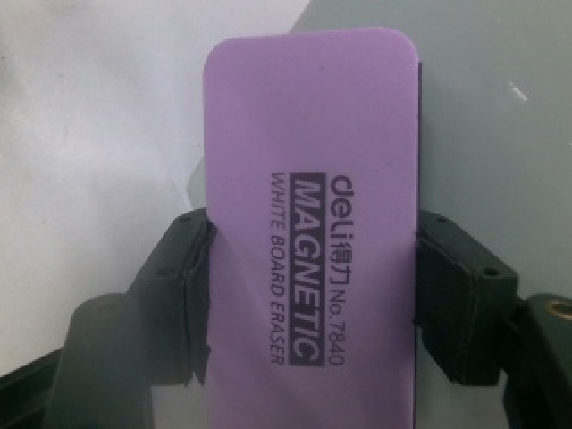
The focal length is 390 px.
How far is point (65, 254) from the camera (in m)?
0.162
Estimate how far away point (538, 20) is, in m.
0.102
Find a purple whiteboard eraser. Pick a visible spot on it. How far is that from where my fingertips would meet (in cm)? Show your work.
Where the fingertips would meet: at (303, 236), depth ≈ 11.2 cm
Purple whiteboard eraser: at (311, 93), depth ≈ 8.7 cm
Ahead = object depth - fingertip depth = 8.7 - 11.2 = -2.5 cm
Right of the fingertips ≈ 0.0 cm
Down from the fingertips ≈ -3.3 cm
Total distance = sqrt(ahead^2 + right^2 + down^2) = sqrt((-2.5)^2 + 0.0^2 + (-3.3)^2) = 4.1 cm
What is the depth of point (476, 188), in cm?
11.3
